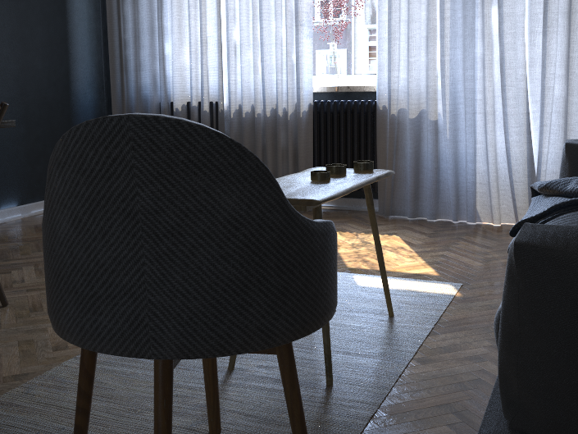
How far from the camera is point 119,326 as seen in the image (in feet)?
4.43

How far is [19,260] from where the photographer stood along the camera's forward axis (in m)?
3.65

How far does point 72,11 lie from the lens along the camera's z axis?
521 centimetres

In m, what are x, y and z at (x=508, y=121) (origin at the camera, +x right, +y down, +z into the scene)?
(1.28, -0.56, 4.24)

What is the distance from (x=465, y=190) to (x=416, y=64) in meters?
0.83

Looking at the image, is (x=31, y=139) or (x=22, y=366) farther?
(x=31, y=139)

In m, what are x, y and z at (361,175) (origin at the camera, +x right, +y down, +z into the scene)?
(0.24, -0.14, 2.47)

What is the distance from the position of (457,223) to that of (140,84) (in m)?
2.50

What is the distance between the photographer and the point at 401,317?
268 centimetres

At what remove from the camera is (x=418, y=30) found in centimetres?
440

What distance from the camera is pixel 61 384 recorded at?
212 cm

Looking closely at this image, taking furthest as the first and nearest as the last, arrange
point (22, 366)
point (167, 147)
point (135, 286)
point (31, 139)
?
point (31, 139)
point (22, 366)
point (135, 286)
point (167, 147)

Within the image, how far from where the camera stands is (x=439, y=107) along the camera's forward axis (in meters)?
4.45

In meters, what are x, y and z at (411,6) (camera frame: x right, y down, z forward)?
(0.74, -1.28, 4.38)

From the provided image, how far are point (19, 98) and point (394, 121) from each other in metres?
2.48

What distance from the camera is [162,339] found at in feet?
4.40

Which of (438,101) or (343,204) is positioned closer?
(438,101)

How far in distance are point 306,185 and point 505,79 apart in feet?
7.90

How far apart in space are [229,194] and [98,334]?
1.23 feet

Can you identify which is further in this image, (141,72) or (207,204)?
(141,72)

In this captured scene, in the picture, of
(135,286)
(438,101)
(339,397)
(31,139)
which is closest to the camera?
(135,286)

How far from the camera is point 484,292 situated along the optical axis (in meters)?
3.00

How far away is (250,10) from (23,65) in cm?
157
